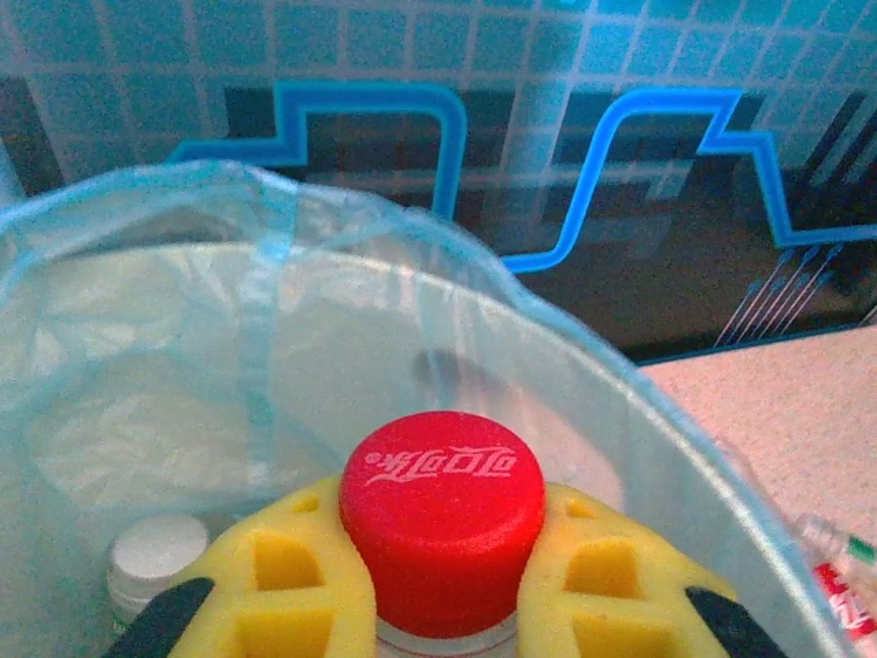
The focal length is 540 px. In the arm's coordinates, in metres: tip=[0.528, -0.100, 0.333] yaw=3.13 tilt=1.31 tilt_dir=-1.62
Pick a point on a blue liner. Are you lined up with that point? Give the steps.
Blue liner: at (262, 262)
Spot straight below the gripper: (445, 524)
Offset right in the picture ≈ -0.058 m
Offset up in the picture ≈ 0.094 m
Picture right, in the arm's axes = (cos(yaw), sin(yaw)) = (cos(3.13), sin(3.13)) = (-1.000, 0.012)
Picture up, in the arm's axes = (-sin(yaw), cos(yaw)) = (-0.012, -1.000)
Move = offset right × picture right + offset up × picture up = -0.058 × (-1.000, 0.012) + 0.094 × (-0.012, -1.000) = (0.057, -0.095) m
Target = tip + move = (0.528, -0.100) + (0.057, -0.095) = (0.585, -0.195) m
Length of the move = √(0.057² + (-0.095)²) = 0.111 m
Lined up (within 0.02 m)? 0.111 ≥ 0.02, so no
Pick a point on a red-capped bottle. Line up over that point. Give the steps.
Red-capped bottle: at (441, 501)
Spot straight below the gripper: (445, 524)
Offset right in the picture ≈ -0.005 m
Offset up in the picture ≈ -0.009 m, ignoring height (the point only appears above the landing spot because of the viewpoint)
Picture right, in the arm's axes = (cos(yaw), sin(yaw)) = (cos(3.13), sin(3.13)) = (-1.000, 0.012)
Picture up, in the arm's axes = (-sin(yaw), cos(yaw)) = (-0.012, -1.000)
Move = offset right × picture right + offset up × picture up = -0.005 × (-1.000, 0.012) + (-0.009) × (-0.012, -1.000) = (0.005, 0.009) m
Target = tip + move = (0.528, -0.100) + (0.005, 0.009) = (0.533, -0.091) m
Length of the move = √(0.005² + 0.009²) = 0.010 m
Lined up already (within 0.02 m)? 0.010 < 0.02, so yes
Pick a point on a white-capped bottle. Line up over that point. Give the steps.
White-capped bottle: at (158, 555)
Spot straight below the gripper: (445, 524)
Offset right in the picture ≈ -0.094 m
Offset up in the picture ≈ 0.045 m, ignoring height (the point only appears below the landing spot because of the viewpoint)
Picture right, in the arm's axes = (cos(yaw), sin(yaw)) = (cos(3.13), sin(3.13)) = (-1.000, 0.012)
Picture up, in the arm's axes = (-sin(yaw), cos(yaw)) = (-0.012, -1.000)
Move = offset right × picture right + offset up × picture up = -0.094 × (-1.000, 0.012) + 0.045 × (-0.012, -1.000) = (0.093, -0.046) m
Target = tip + move = (0.528, -0.100) + (0.093, -0.046) = (0.621, -0.146) m
Length of the move = √(0.093² + (-0.046)²) = 0.104 m
Lined up already (within 0.02 m)? 0.104 ≥ 0.02, so no
